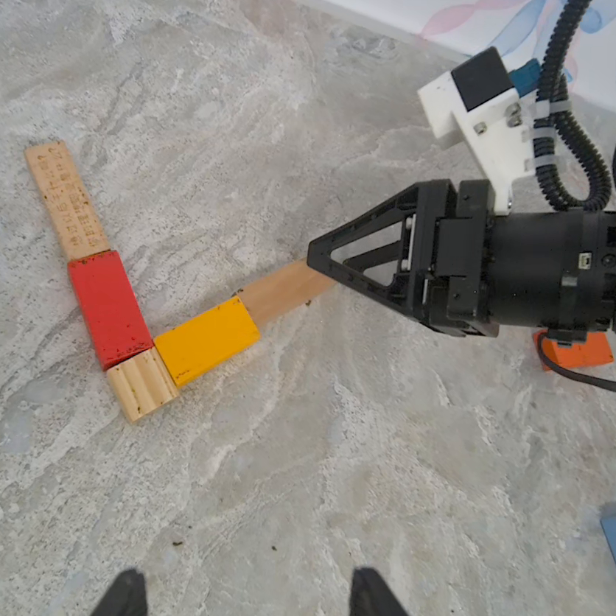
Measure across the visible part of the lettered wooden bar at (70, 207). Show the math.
Physical size ≈ 7.4 cm
Edge pixels: (44, 144), (90, 256)
Size in the image = √((90 − 44)² + (256 − 144)²) = 121 px
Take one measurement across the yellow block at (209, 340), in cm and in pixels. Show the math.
Physical size ≈ 5.8 cm
Edge pixels: (165, 364), (251, 318)
Size in the image = √((251 − 165)² + (364 − 318)²) = 98 px
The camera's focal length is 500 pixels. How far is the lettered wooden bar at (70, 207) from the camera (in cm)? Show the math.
Distance = focal length × physical size ÷ size in the image = 500 × 7.4 ÷ 121 = 30.6 cm
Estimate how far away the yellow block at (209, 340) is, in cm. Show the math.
Distance = focal length × physical size ÷ size in the image = 500 × 5.8 ÷ 98 = 29.6 cm
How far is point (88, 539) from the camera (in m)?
0.25
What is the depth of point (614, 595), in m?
0.33
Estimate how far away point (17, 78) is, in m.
0.33
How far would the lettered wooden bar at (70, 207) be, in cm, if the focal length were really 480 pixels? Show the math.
Distance = focal length × physical size ÷ size in the image = 480 × 7.4 ÷ 121 = 29.4 cm
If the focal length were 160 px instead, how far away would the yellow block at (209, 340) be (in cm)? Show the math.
Distance = focal length × physical size ÷ size in the image = 160 × 5.8 ÷ 98 = 9.5 cm
